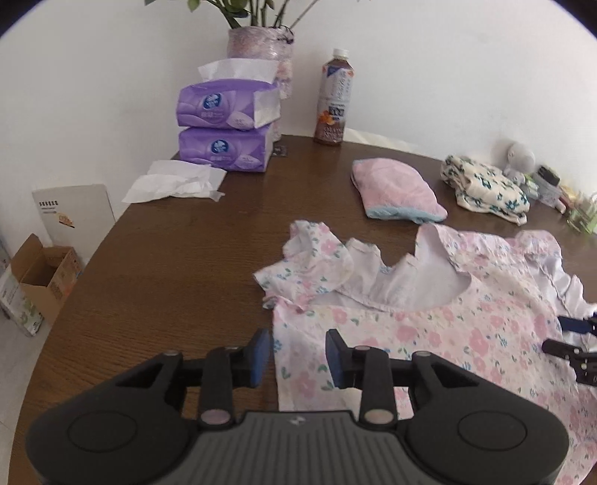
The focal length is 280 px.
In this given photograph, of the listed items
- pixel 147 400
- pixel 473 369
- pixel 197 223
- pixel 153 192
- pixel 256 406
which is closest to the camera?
pixel 147 400

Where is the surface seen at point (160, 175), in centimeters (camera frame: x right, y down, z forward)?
(-20.8, -14.3, 36.4)

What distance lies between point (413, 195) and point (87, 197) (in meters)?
0.93

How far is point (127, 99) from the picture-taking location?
0.50 meters

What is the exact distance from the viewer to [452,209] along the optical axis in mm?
406

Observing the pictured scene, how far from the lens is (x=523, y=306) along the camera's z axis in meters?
0.25

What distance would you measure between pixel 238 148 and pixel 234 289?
9.21 inches

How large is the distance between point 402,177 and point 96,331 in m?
0.43

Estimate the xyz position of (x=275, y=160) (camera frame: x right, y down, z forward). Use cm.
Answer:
(-3.9, -18.8, 45.3)

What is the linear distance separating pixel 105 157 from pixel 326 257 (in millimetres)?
748

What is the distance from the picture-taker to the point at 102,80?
0.45m

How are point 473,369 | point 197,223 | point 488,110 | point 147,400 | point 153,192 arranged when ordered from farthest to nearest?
1. point 488,110
2. point 153,192
3. point 197,223
4. point 473,369
5. point 147,400

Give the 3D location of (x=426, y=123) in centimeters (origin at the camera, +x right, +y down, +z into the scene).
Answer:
(30.6, -35.0, 54.7)

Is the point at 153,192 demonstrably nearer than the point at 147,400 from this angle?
No

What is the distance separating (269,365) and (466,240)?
28.8cm

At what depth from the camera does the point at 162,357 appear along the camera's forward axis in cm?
8.7

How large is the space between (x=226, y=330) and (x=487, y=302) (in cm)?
27.0

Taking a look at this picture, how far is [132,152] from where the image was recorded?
1.976 feet

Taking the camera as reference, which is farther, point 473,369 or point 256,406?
point 473,369

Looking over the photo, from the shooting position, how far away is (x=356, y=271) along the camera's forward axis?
0.25 m

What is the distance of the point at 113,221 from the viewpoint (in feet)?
2.52

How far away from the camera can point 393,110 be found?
1.756 ft

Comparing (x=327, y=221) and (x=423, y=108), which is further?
(x=423, y=108)
